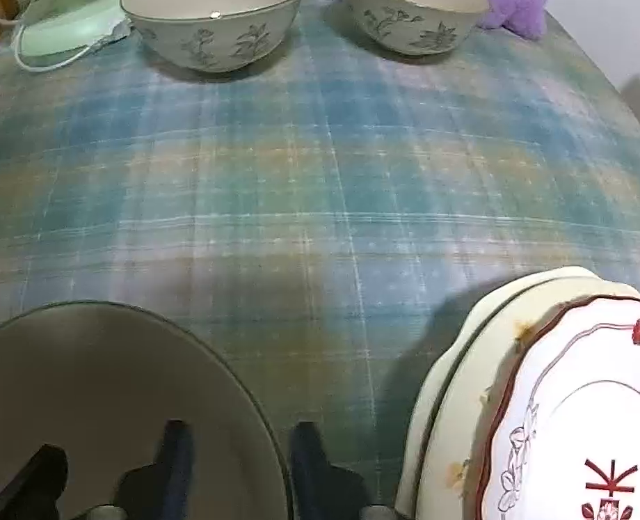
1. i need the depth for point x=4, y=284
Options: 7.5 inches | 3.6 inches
7.5 inches
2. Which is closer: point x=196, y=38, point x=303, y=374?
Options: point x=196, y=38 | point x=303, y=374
point x=303, y=374
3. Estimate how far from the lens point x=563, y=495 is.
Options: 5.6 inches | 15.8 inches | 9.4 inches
5.6 inches
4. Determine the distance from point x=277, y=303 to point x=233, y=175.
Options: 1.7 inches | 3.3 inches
3.3 inches
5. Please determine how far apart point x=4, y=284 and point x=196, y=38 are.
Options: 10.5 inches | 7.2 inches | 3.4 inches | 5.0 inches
7.2 inches
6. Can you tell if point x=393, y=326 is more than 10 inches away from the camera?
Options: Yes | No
No
